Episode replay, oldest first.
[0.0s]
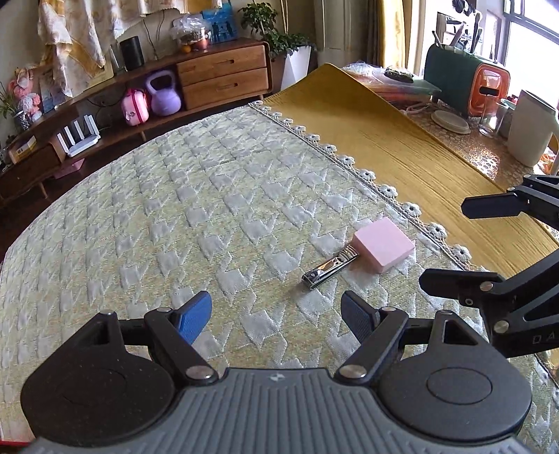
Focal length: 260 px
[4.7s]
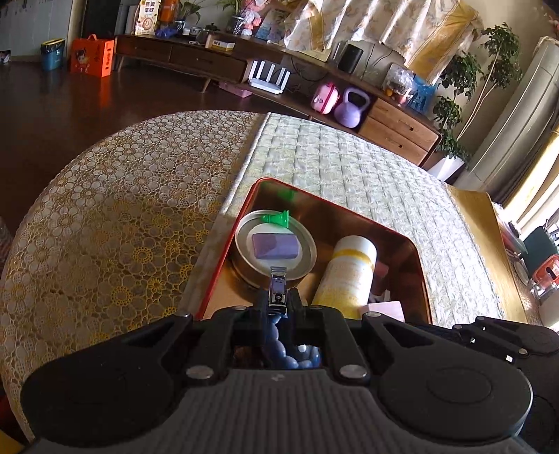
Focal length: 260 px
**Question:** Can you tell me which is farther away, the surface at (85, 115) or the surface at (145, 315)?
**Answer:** surface at (85, 115)

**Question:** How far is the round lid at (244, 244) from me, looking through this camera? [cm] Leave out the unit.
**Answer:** 21.7

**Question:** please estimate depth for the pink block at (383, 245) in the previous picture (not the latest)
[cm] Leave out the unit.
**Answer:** 20.8

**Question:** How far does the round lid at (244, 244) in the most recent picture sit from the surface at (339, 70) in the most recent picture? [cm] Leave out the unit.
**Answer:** 171.4

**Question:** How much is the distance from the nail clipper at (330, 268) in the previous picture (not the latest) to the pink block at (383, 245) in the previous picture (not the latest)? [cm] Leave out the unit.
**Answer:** 5.1

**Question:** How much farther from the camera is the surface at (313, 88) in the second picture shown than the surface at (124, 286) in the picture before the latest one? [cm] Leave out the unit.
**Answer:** 147.9

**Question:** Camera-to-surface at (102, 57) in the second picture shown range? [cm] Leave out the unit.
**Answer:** 128.9

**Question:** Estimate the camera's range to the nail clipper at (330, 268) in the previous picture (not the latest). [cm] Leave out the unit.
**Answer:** 20.2

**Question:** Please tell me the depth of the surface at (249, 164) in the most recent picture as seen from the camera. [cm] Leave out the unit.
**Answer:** 35.4

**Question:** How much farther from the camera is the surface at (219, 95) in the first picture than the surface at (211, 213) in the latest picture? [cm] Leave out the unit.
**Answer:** 102.1

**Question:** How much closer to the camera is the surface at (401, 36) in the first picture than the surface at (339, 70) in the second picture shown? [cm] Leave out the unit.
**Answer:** 40.5

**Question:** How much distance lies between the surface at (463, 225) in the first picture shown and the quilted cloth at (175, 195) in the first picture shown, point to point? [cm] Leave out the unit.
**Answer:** 32.5

